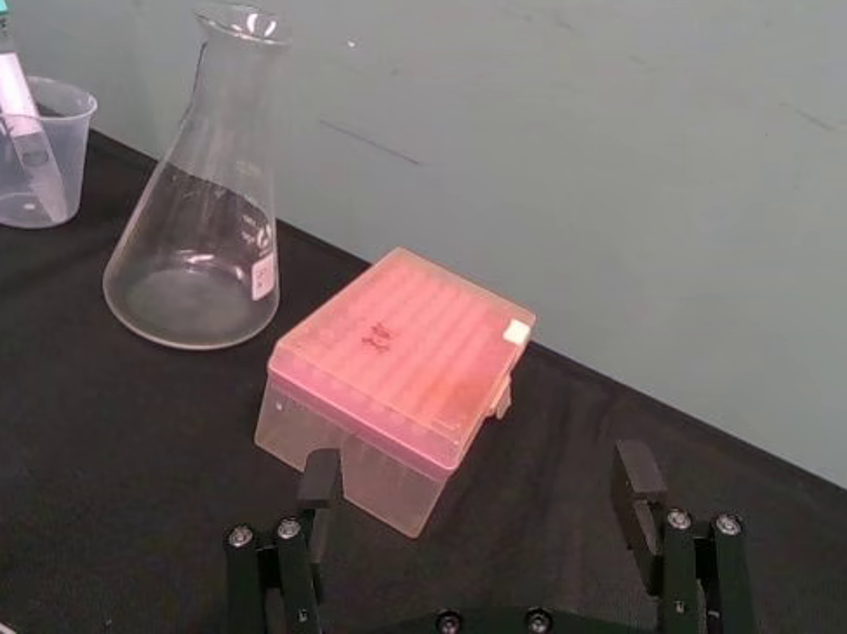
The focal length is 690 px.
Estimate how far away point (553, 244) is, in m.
0.680
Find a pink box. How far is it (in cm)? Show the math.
Location: (390, 377)
Edge pixels: (303, 323), (477, 428)
Apparent size = √((477 − 303)² + (428 − 323)²) = 203 px
Real size ≈ 8.2 cm
Distance = focal length × real size / apparent size = 690 × 8.2 / 203 = 27.9 cm
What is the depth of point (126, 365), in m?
0.308
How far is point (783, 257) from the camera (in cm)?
60.8
